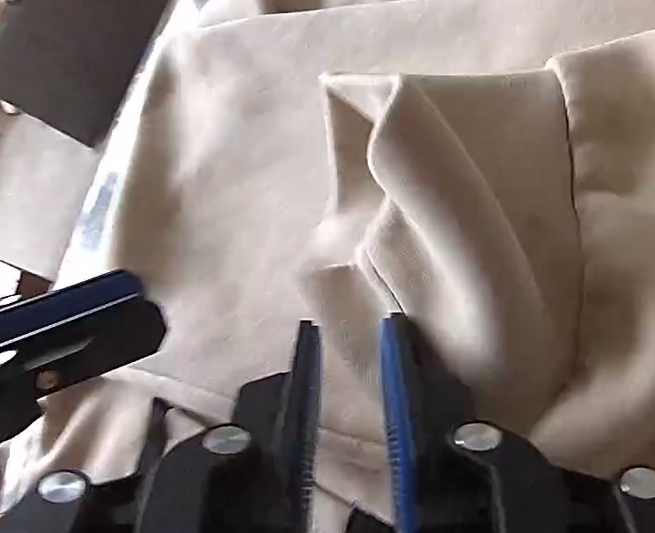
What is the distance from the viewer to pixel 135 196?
0.26m

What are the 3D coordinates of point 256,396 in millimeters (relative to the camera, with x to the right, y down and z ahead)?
(-13, 24, 99)

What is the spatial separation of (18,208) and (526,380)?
1883 millimetres

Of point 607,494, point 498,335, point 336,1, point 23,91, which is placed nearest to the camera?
point 607,494

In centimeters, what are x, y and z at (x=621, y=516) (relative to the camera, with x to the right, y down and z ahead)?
(4.1, 3.7, 6.4)

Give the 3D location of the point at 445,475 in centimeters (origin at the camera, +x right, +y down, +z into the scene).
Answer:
(1.8, 3.3, 7.9)

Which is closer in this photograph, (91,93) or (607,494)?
(607,494)

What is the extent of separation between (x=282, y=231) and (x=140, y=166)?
0.10 metres

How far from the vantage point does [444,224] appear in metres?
0.12

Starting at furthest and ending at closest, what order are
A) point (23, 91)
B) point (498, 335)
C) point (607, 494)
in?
point (23, 91), point (498, 335), point (607, 494)

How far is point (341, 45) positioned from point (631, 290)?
0.524 ft

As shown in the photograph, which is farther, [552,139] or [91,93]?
[91,93]

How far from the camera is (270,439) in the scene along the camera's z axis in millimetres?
88

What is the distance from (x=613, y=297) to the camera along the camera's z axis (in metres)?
0.12

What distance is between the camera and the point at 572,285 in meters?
0.13

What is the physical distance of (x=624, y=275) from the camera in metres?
0.12

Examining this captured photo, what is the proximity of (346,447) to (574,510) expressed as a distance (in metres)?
0.09

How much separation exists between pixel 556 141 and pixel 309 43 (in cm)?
13.6

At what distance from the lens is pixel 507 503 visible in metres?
0.07

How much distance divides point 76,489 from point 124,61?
1.49 meters

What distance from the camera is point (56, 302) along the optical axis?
144 mm

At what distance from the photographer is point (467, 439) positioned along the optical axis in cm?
8.1

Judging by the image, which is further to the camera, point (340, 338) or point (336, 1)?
point (336, 1)
